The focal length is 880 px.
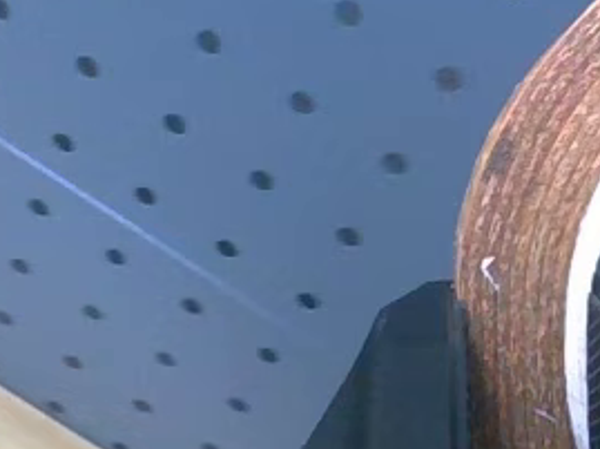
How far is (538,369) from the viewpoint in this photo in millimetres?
86

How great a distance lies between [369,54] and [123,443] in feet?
0.522

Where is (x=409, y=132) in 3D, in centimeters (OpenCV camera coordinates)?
(2.3, -1.9, 18.6)

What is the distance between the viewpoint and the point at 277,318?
0.749 feet

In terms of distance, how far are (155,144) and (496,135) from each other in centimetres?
13.4

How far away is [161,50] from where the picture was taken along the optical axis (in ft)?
0.656

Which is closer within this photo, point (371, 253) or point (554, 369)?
point (554, 369)

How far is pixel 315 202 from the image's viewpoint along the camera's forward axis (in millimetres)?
204

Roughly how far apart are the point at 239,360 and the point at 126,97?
0.254 ft

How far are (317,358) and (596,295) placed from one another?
151mm

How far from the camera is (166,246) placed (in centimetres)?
23.0

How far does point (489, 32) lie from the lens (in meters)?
0.168

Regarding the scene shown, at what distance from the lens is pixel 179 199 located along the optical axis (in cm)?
22.0

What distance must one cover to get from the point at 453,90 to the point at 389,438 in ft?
0.394

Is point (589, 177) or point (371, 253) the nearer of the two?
point (589, 177)

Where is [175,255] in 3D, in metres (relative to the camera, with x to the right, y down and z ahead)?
(-0.031, 0.008, 0.230)

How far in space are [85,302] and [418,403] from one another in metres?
0.194

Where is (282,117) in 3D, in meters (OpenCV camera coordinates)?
(-0.003, -0.024, 0.196)

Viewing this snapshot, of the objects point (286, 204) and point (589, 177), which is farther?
point (286, 204)

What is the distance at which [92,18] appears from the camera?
0.665 ft

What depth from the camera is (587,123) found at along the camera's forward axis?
0.087 meters
